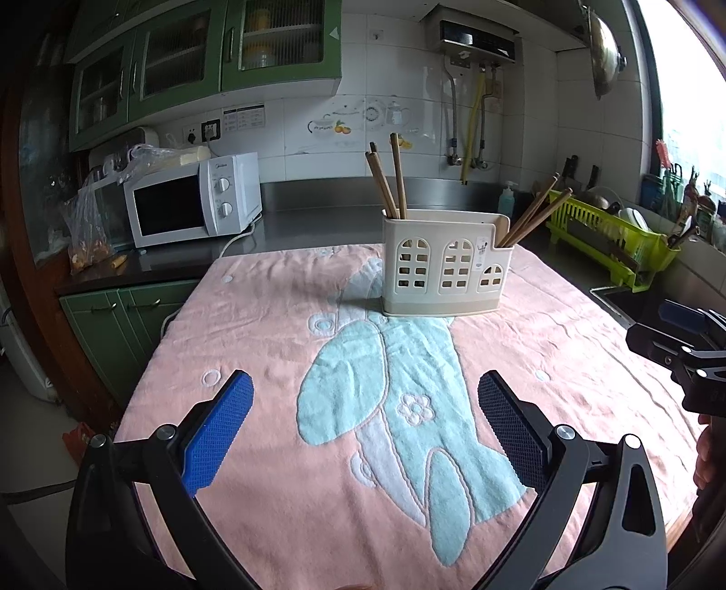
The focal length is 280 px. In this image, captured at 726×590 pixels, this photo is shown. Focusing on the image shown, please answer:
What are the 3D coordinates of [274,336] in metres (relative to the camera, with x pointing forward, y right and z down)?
(0.364, -0.125, 0.058)

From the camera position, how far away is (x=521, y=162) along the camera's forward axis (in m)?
1.001

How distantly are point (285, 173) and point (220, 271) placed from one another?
669 mm

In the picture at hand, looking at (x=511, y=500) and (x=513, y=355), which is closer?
(x=511, y=500)

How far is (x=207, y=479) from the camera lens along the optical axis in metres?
0.062

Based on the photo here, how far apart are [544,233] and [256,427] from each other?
1.102 m

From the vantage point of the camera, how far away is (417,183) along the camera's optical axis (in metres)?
1.138

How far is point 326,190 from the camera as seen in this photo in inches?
43.04

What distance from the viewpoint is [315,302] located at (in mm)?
442

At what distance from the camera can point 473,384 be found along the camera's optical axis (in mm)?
293

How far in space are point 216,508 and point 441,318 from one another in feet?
1.223

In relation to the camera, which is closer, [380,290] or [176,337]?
[176,337]

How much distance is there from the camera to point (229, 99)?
72.2cm

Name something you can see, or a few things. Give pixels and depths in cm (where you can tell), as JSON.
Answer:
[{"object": "green dish rack", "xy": [608, 236]}, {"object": "cream utensil holder", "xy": [447, 263], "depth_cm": 36.9}, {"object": "pink towel", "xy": [272, 318], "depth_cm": 40.0}, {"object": "white microwave", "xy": [193, 204], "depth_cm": 70.6}]

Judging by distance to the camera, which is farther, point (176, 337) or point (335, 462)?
point (176, 337)

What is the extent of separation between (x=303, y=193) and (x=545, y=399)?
1.087 m

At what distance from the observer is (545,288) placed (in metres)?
0.483

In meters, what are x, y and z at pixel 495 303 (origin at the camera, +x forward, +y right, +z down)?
(0.414, 0.206, 0.017)
